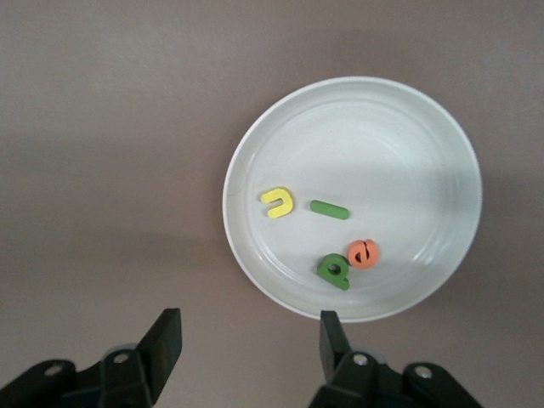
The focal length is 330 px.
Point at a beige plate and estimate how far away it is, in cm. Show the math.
Pixel: (408, 153)
Endpoints: (225, 183), (480, 214)
Size in the image = sqrt((480 - 225)^2 + (214 - 183)^2) = 257 px
True size: about 19.7 cm
Distance from the camera = focal length * true size / size in the image = 330 * 19.7 / 257 = 25.3 cm
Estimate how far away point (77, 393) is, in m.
0.10
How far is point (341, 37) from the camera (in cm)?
24.6
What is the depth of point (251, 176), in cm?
26.7
